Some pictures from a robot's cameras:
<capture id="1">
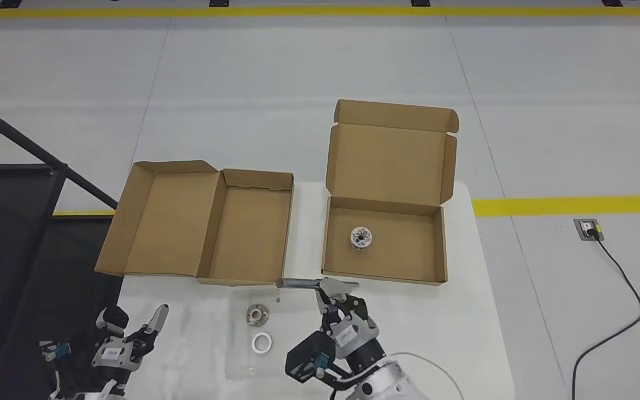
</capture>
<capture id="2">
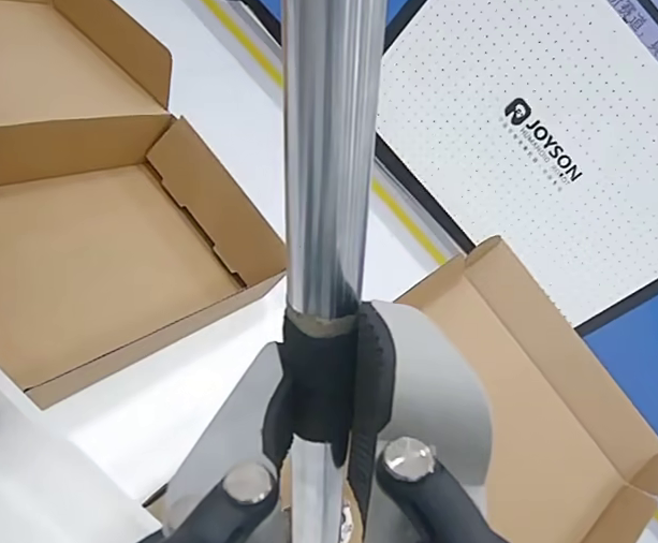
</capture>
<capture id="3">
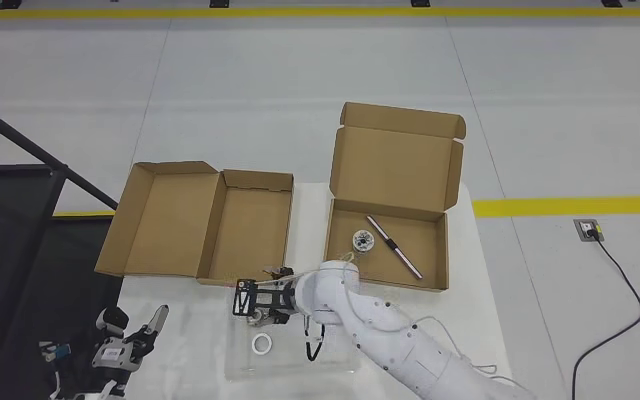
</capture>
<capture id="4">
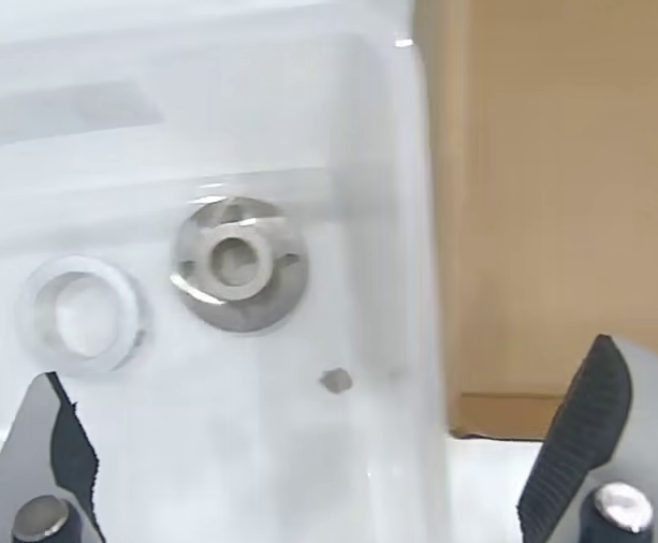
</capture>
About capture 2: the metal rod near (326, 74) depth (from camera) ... 86 mm
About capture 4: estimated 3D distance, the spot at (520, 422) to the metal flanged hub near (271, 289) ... 116 mm
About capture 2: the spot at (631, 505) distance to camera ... 501 mm
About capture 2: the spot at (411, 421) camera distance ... 92 mm
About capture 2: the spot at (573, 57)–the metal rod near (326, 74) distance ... 2202 mm
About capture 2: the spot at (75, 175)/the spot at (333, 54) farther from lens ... The spot at (75, 175)
